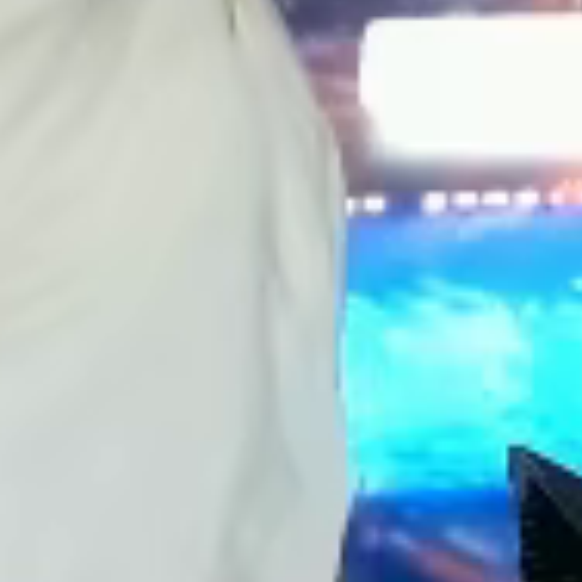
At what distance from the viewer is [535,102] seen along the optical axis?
1.447 feet

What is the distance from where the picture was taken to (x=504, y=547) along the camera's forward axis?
0.413 meters

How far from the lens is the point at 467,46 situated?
1.466ft

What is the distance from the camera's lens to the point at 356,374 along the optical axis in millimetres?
428

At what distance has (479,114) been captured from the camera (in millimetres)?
442

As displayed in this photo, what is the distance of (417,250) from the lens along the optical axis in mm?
435

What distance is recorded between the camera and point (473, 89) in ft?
1.456
